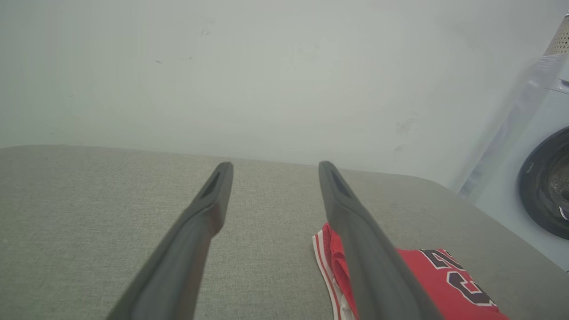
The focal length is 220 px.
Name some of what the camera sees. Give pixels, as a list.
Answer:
- washing machine (546,178)
- garment (422,276)

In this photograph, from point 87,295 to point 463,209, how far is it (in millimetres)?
690

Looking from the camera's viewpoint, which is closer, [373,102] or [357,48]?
[357,48]

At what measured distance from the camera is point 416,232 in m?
0.38

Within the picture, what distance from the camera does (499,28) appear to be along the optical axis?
719 millimetres

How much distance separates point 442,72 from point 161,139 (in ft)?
3.12

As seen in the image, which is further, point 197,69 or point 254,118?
point 254,118

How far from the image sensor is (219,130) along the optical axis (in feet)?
2.16

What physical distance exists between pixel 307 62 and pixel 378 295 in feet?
2.13

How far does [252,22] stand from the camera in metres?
0.55

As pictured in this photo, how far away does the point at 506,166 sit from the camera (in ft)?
2.86

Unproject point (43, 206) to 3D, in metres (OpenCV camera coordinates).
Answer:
(-0.300, 0.067, 0.253)

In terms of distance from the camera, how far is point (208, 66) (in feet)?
1.88

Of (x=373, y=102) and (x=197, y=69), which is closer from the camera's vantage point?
(x=197, y=69)

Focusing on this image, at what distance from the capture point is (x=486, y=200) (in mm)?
958

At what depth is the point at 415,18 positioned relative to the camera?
644mm

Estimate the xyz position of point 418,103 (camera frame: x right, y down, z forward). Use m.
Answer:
(0.487, -0.177, 0.789)

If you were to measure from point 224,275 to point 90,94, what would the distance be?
0.60 meters
